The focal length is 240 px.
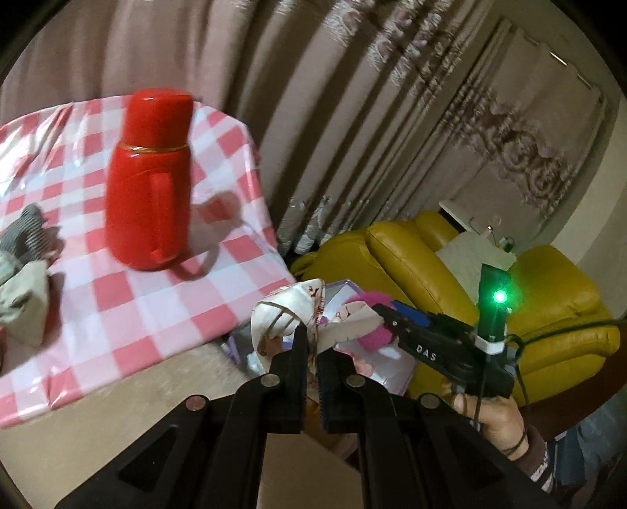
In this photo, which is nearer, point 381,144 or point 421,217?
point 381,144

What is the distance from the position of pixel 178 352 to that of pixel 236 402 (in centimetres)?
22.0

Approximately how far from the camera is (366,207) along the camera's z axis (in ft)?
4.963

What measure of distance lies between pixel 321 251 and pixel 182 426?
0.842 metres

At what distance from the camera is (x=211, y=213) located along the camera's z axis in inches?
17.14

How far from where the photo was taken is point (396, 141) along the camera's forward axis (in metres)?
1.087

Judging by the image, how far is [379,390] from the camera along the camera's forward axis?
0.235 ft

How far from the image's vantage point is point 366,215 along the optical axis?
5.235 feet

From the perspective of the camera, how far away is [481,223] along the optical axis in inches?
52.73

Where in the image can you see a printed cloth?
[290,313]

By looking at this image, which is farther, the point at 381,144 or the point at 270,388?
the point at 381,144

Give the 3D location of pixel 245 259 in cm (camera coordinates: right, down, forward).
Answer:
(-10.4, -1.7, 38.7)

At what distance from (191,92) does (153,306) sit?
0.593 metres

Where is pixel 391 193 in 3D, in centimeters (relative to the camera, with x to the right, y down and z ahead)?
(60.6, -56.4, 164.4)

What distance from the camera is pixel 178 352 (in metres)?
0.235

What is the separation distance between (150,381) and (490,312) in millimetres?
305

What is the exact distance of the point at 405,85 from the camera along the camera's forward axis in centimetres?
76.5

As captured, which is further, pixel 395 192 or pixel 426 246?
pixel 395 192
